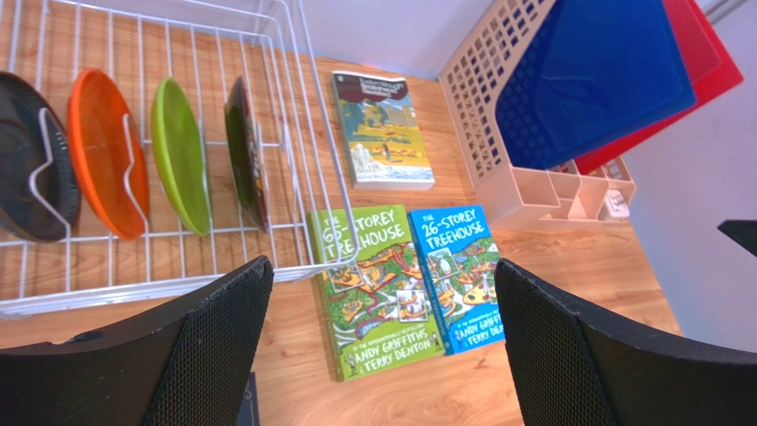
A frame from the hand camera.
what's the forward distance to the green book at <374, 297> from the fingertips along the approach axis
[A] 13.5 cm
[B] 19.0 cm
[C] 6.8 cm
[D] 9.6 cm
[A]
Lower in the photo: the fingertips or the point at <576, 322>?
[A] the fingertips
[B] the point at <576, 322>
[B]
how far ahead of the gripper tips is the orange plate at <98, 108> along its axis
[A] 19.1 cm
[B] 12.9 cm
[A]
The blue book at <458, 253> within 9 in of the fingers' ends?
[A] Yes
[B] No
[B]
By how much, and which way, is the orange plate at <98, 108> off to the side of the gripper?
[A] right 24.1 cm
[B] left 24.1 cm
[B]
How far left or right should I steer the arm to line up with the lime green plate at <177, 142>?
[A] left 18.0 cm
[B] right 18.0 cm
[A]
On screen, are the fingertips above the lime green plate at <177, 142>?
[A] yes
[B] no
[B]
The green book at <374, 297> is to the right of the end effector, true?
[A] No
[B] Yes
[A]
